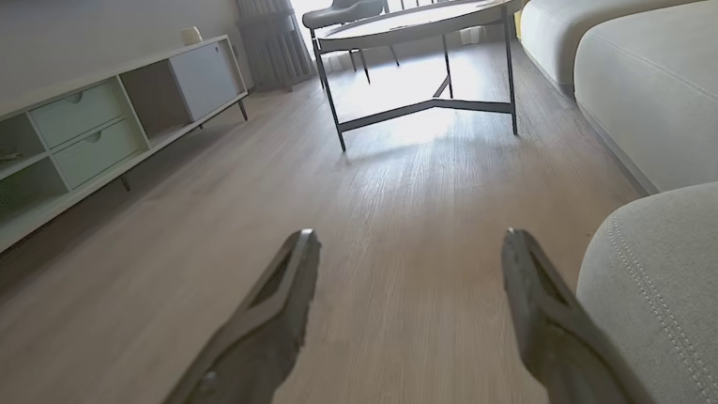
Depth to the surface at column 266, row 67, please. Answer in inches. Around 138.4 in.
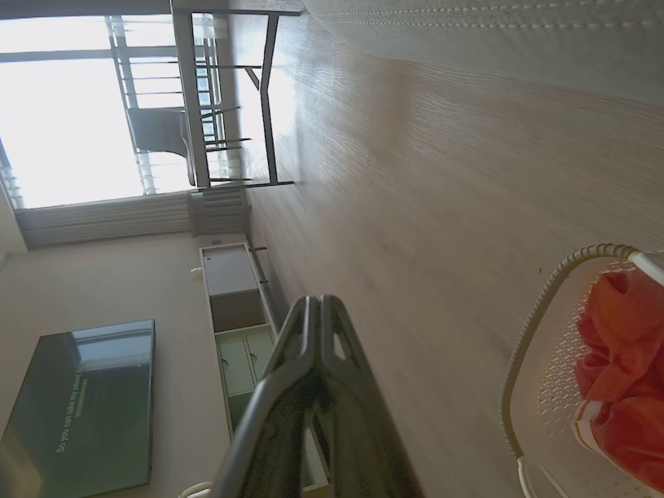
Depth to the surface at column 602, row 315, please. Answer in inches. Around 14.7 in.
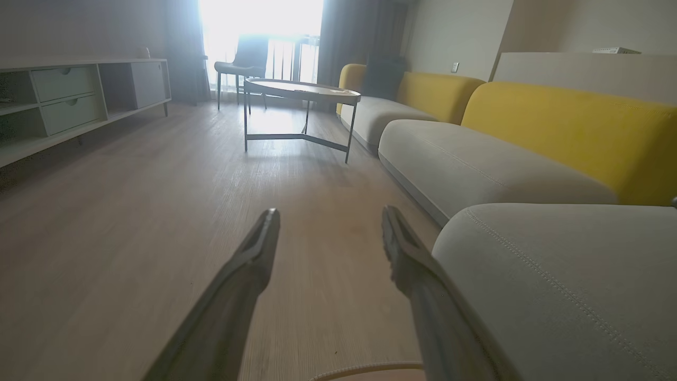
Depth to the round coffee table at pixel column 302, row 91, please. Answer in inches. Around 60.6 in.
